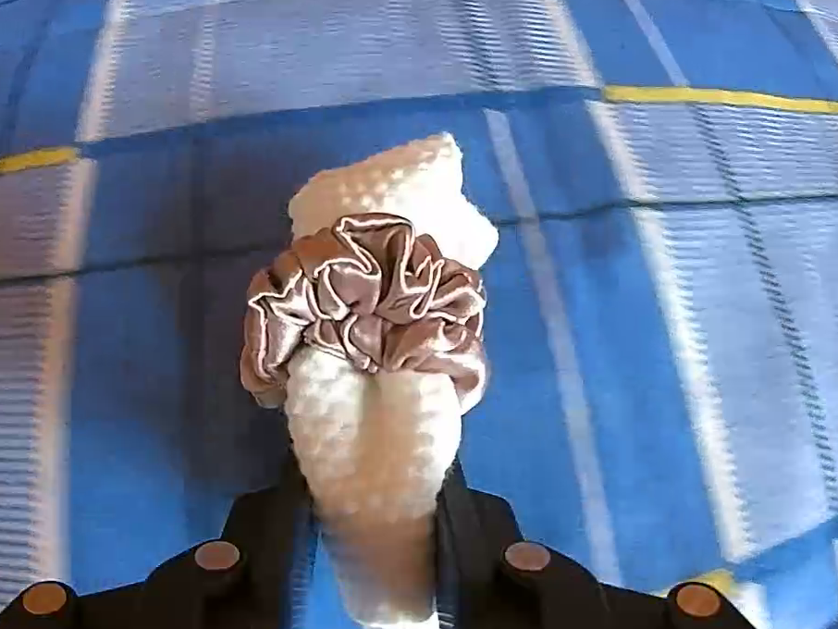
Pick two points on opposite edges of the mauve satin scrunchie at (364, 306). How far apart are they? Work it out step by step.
Actual size: about 4.2 cm
Edges: (246, 308), (482, 315)
Apparent size = sqrt((482 - 246)^2 + (315 - 308)^2) = 236 px
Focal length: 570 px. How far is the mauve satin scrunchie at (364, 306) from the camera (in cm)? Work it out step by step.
Distance = focal length * actual size / apparent size = 570 * 4.2 / 236 = 10.1 cm
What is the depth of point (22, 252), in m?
0.14
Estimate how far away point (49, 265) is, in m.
0.14
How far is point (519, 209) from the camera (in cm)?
14.8
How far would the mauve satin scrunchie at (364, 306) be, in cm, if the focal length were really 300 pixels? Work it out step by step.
Distance = focal length * actual size / apparent size = 300 * 4.2 / 236 = 5.3 cm
